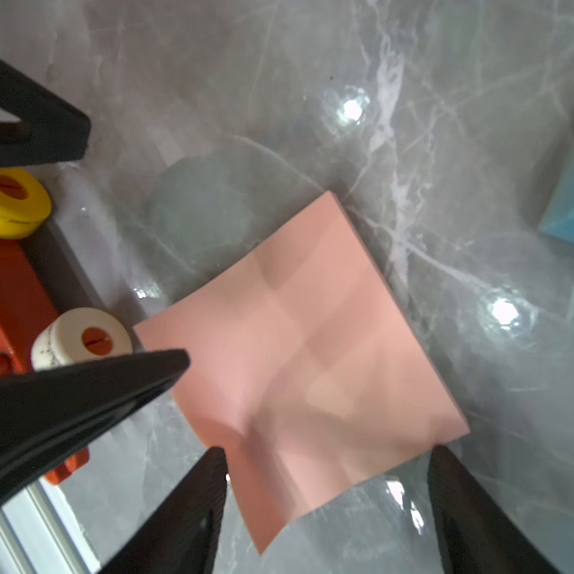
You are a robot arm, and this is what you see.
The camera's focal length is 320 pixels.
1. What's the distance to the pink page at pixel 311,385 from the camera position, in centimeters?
11
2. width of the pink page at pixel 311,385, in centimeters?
8
